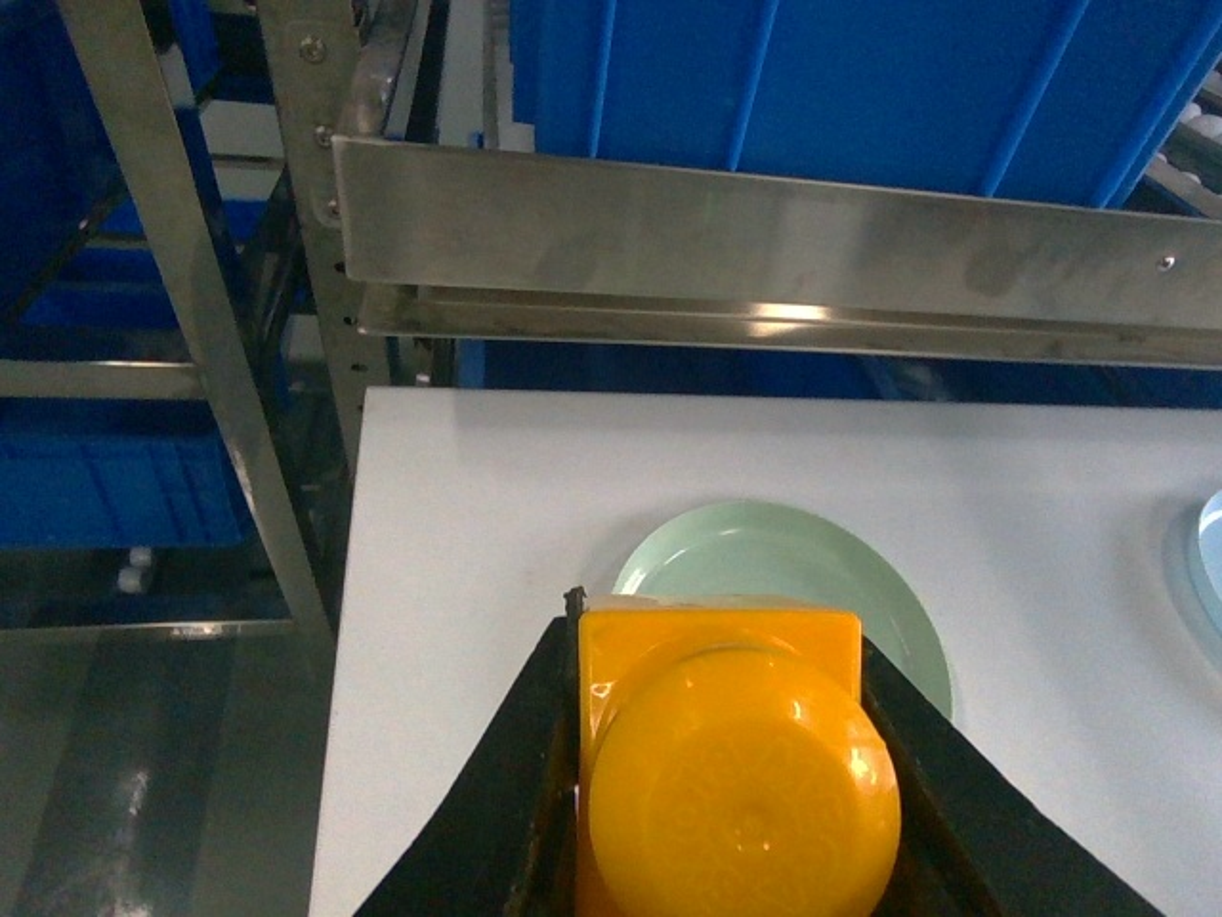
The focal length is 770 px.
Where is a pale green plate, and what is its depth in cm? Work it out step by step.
Pixel: (722, 549)
Endpoints: (656, 531), (936, 637)
Size in pixels = sqrt((936 - 656)^2 + (637 - 531)^2) = 299 px
Actual size: about 16.5 cm
Depth = focal length * actual size / size in pixels = 770 * 16.5 / 299 = 42.5 cm
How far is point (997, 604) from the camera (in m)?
0.463
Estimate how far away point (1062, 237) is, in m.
0.422
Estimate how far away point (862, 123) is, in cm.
35.4
